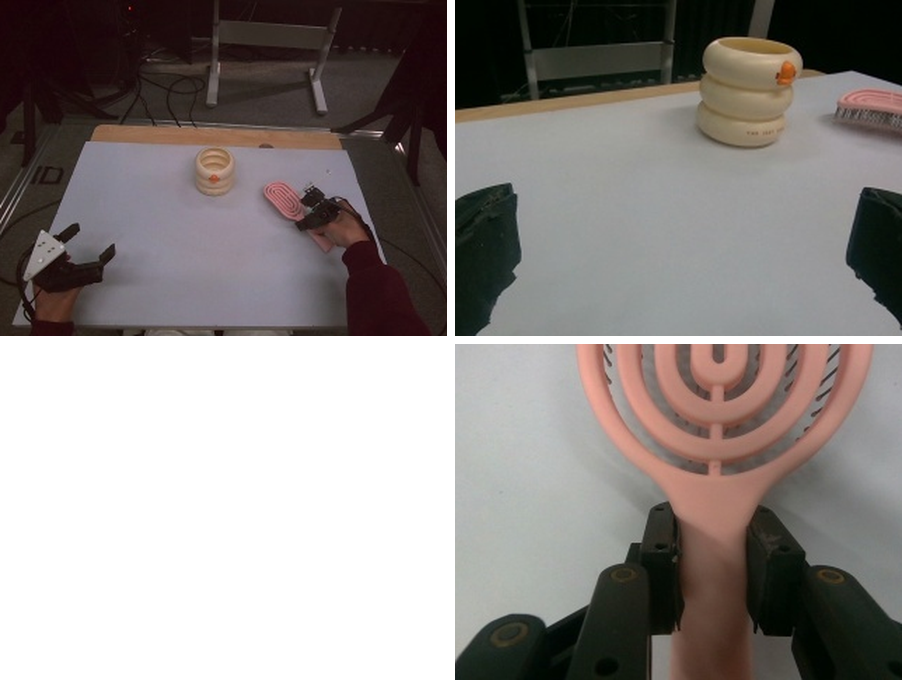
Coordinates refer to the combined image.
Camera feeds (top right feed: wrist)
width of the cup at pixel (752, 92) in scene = 0.099 m
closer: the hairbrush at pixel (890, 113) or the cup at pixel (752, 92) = the cup
